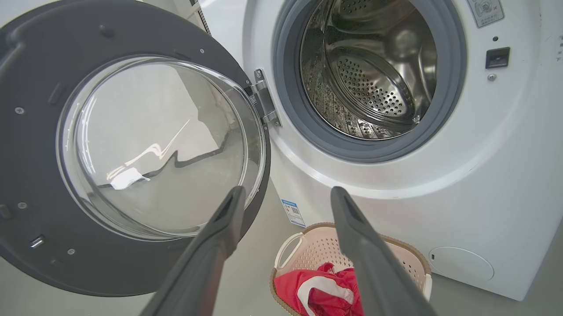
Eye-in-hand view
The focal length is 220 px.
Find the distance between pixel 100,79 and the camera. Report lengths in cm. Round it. approx. 26 centimeters
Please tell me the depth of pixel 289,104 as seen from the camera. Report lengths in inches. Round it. approx. 18 inches
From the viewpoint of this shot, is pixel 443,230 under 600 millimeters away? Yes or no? yes
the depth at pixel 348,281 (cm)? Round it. approx. 41 centimeters
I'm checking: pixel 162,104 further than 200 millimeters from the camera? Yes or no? yes
